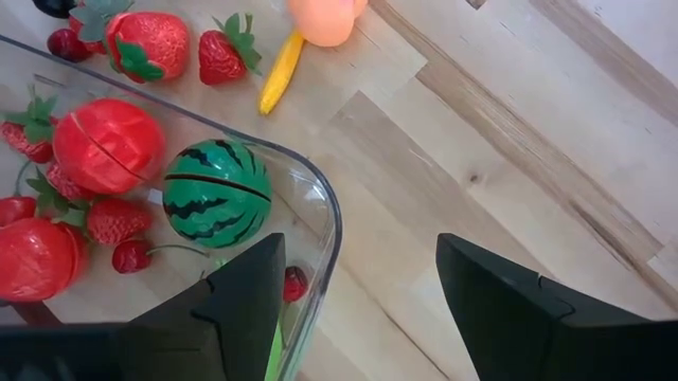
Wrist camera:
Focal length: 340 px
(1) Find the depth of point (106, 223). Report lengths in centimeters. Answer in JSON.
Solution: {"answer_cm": 22.3}
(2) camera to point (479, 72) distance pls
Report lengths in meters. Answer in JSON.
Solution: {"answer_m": 0.220}
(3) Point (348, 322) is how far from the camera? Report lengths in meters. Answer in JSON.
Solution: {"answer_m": 0.233}
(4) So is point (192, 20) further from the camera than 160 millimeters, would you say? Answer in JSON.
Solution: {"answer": true}
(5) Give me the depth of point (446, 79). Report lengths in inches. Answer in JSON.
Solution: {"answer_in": 8.8}
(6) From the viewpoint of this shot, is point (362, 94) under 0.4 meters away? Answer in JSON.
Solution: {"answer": true}
